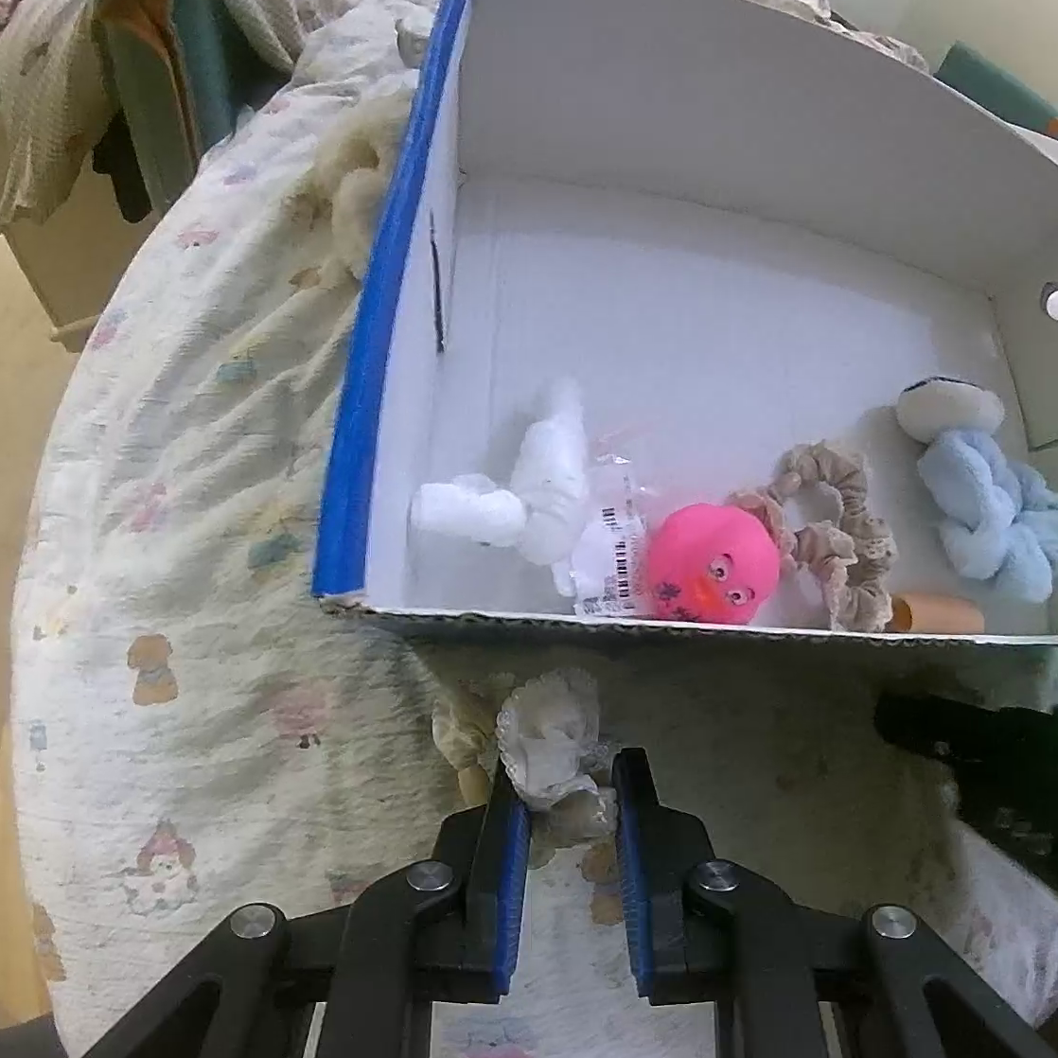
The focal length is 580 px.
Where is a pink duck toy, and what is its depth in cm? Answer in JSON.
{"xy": [711, 562], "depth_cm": 17.0}
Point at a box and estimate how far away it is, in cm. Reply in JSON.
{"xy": [690, 203], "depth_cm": 23.3}
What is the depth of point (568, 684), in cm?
11.3
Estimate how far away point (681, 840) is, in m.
0.09
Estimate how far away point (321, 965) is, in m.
0.06
